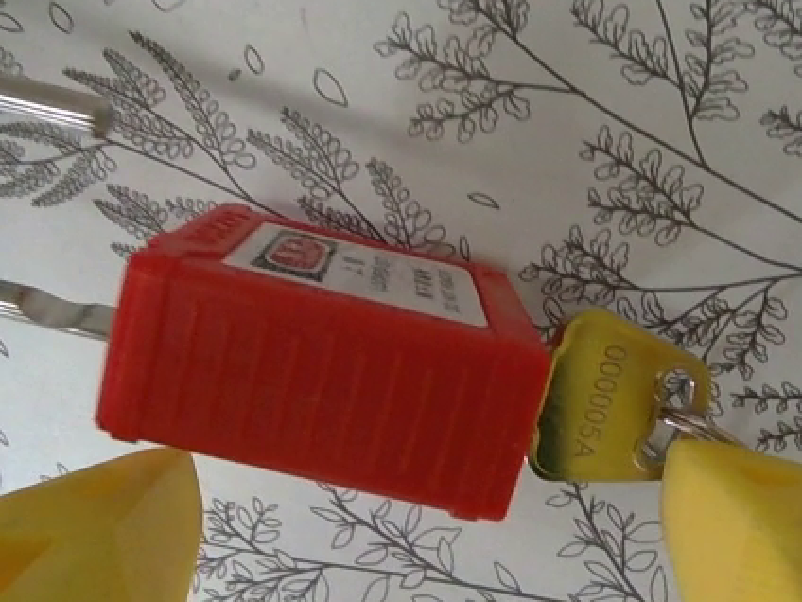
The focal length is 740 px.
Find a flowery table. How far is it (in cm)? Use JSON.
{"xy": [797, 27], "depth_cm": 10.2}
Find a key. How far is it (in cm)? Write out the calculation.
Position in the image: (596, 398)
Endpoints: (632, 324), (632, 479)
Size in the image = 479 - 324 = 155 px
Physical size ≈ 2.3 cm
Distance = focal length * physical size / size in the image = 740 * 2.3 / 155 = 11.0 cm
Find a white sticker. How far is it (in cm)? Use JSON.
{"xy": [316, 258], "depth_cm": 9.2}
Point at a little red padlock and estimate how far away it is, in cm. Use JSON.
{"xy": [311, 360], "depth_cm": 7.4}
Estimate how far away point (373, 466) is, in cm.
7.7
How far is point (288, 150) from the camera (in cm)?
11.7
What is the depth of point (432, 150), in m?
0.113
